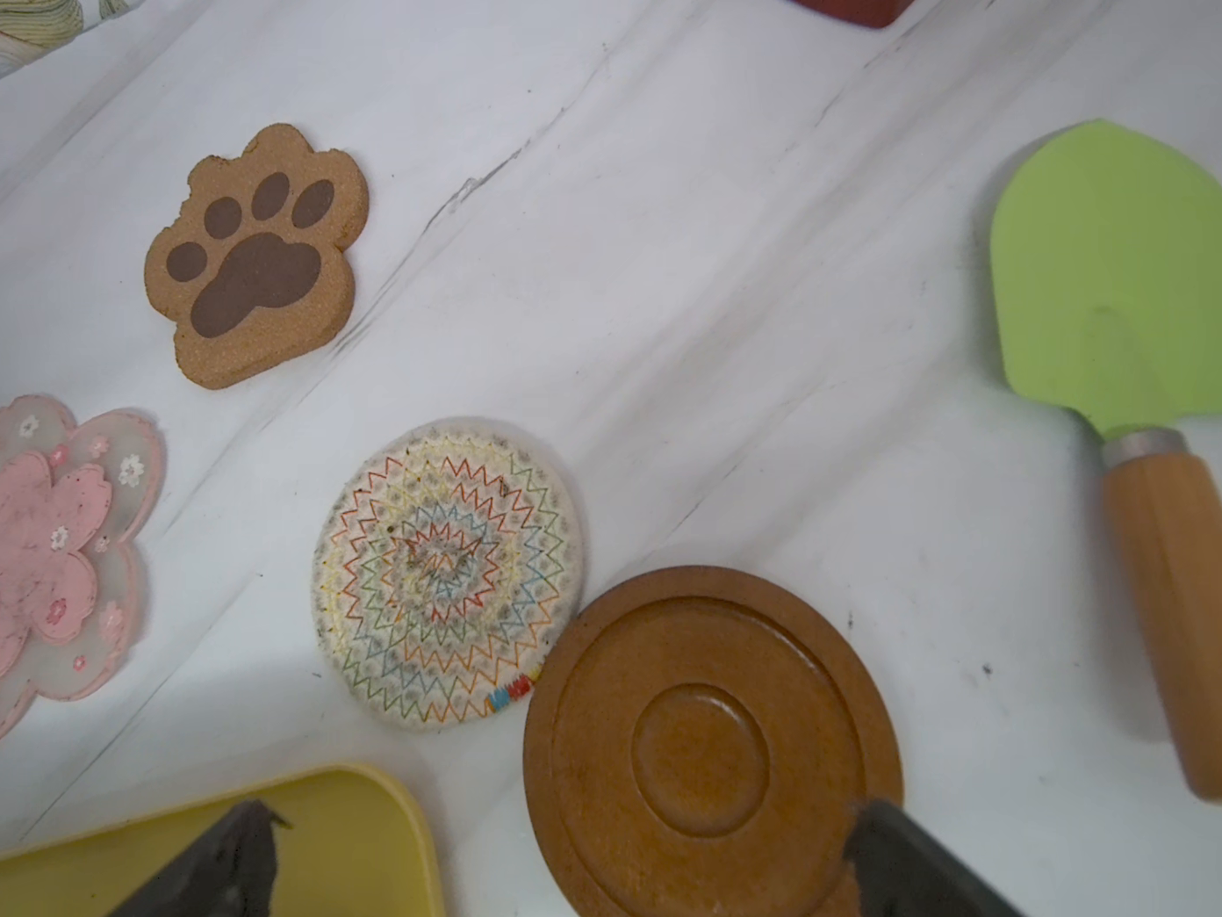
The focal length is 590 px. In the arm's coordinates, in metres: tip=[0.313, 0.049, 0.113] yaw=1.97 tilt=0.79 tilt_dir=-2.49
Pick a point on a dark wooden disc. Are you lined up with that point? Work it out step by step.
Dark wooden disc: at (702, 758)
Spot straight below the gripper: (626, 761)
Gap right in the picture ≈ 0.023 m
Gap up in the picture ≈ 0.001 m
Picture right, in the arm's axes = (cos(yaw), sin(yaw)) = (cos(1.97), sin(1.97)) = (-0.389, 0.921)
Picture up, in the arm's axes = (-sin(yaw), cos(yaw)) = (-0.921, -0.389)
Move = gap right × picture right + gap up × picture up = 0.023 × (-0.389, 0.921) + 0.001 × (-0.921, -0.389) = (-0.010, 0.021) m
Goal = tip + move = (0.313, 0.049) + (-0.010, 0.021) = (0.303, 0.070) m
Length of the move = √((-0.010)² + 0.021²) = 0.023 m
Lined up (within 0.02 m)? 0.023 ≥ 0.02, so no
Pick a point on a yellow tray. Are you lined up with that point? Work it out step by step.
Yellow tray: at (364, 877)
Spot straight below the gripper: (626, 761)
Gap right in the picture ≈ -0.090 m
Gap up in the picture ≈ -0.036 m
Picture right, in the arm's axes = (cos(yaw), sin(yaw)) = (cos(1.97), sin(1.97)) = (-0.389, 0.921)
Picture up, in the arm's axes = (-sin(yaw), cos(yaw)) = (-0.921, -0.389)
Move = gap right × picture right + gap up × picture up = -0.090 × (-0.389, 0.921) + (-0.036) × (-0.921, -0.389) = (0.068, -0.069) m
Goal = tip + move = (0.313, 0.049) + (0.068, -0.069) = (0.381, -0.020) m
Length of the move = √(0.068² + (-0.069)²) = 0.097 m
Lined up (within 0.02 m)? 0.097 ≥ 0.02, so no
